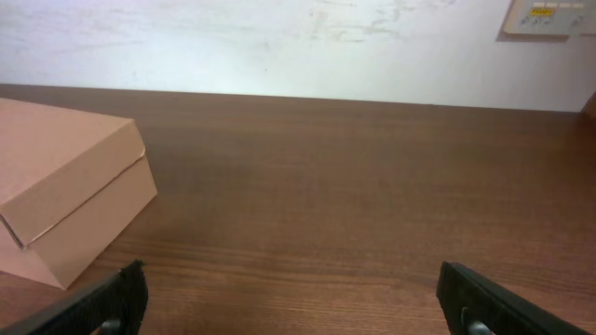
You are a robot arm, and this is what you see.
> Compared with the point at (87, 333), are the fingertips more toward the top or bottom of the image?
Top.
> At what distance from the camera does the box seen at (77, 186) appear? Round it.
25cm.
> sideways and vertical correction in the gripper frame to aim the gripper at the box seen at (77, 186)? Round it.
18cm to the left, 5cm down.
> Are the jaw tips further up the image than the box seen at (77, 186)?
No.
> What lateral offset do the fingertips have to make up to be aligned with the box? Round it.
18cm to the left.
